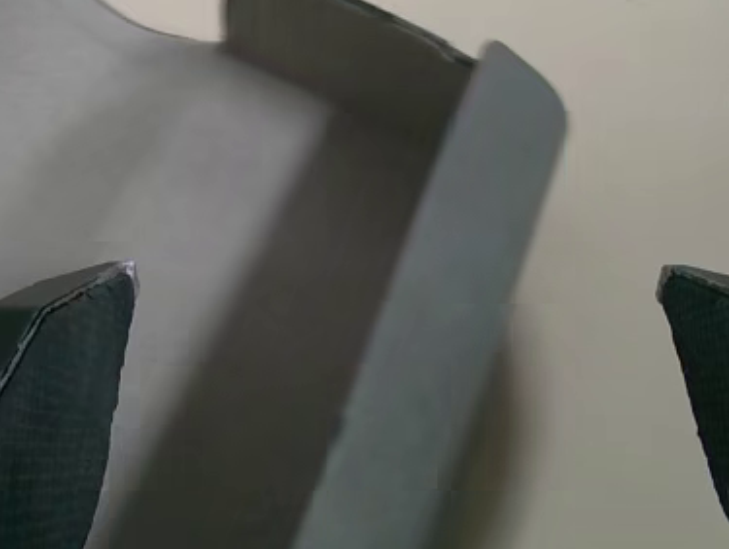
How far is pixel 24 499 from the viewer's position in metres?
0.068

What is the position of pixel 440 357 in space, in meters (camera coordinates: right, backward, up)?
(0.009, -0.089, -0.009)

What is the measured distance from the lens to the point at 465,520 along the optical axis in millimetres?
105

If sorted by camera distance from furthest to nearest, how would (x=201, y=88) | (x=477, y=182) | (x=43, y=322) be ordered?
(x=201, y=88) → (x=477, y=182) → (x=43, y=322)

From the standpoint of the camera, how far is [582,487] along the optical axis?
0.107 meters

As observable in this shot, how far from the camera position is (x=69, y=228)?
11.1 centimetres

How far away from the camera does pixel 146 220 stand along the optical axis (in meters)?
0.114

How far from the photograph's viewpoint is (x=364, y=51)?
0.386ft

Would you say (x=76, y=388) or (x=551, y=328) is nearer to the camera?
(x=76, y=388)

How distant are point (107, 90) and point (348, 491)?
77 millimetres

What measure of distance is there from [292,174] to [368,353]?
1.79 inches

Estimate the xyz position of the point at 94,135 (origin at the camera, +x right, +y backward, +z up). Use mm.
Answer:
(-43, -117, 22)

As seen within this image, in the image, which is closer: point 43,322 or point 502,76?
point 43,322

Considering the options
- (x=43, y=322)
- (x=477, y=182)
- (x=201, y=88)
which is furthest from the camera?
(x=201, y=88)

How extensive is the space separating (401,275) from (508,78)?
33mm

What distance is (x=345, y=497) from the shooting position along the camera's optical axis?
79 mm

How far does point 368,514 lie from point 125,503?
3.5 centimetres

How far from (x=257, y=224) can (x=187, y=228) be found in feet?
0.035

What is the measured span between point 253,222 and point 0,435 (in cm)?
5.9

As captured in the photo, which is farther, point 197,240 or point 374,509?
point 197,240

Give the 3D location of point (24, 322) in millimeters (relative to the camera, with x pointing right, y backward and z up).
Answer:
(-32, -71, -5)

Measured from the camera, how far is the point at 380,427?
83 millimetres

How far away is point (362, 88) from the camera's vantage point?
0.123 metres
